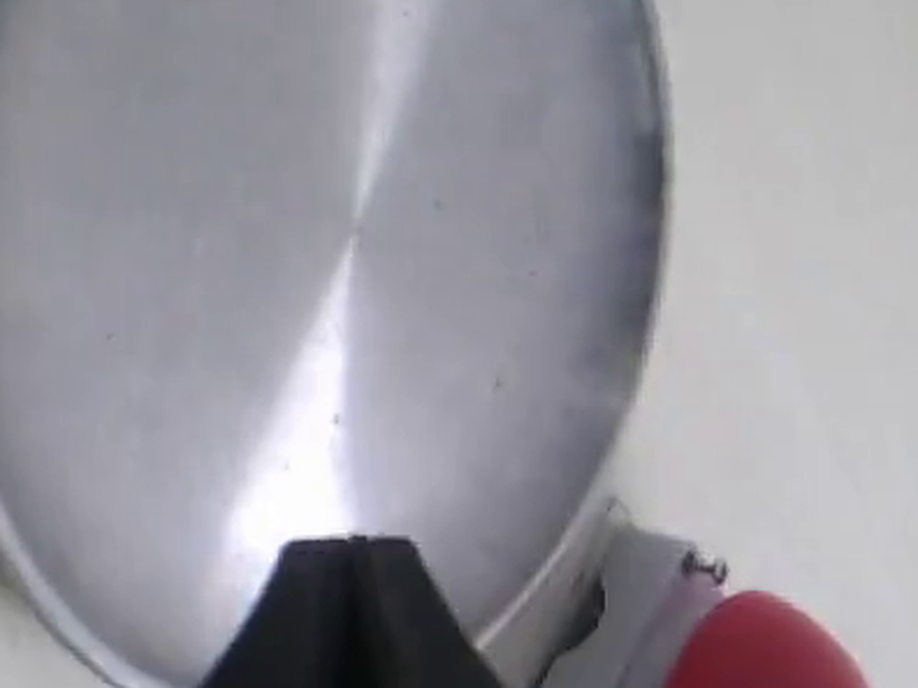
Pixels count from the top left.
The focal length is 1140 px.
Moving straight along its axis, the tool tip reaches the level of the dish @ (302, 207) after 4.9 inches.
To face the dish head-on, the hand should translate 0.4 inches left and 0.4 inches up.
